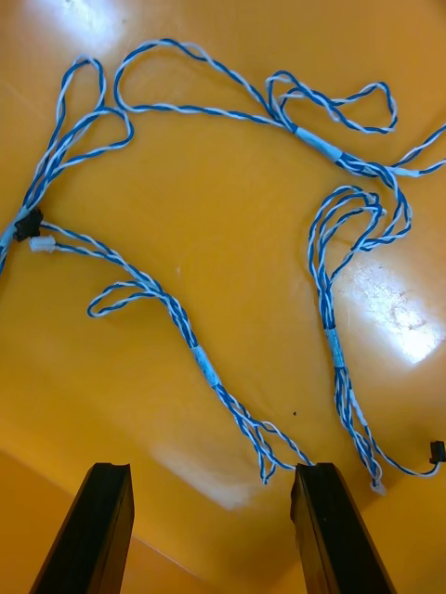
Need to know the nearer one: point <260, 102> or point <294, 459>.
Looks like point <260, 102>.
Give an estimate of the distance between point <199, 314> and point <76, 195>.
It comes to 69 mm.
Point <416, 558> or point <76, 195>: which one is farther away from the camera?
Point <416, 558> is further.
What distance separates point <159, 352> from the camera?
Approximately 164 mm.
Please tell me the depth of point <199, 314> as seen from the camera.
160 mm.
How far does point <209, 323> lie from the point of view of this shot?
Estimated at 162 mm.
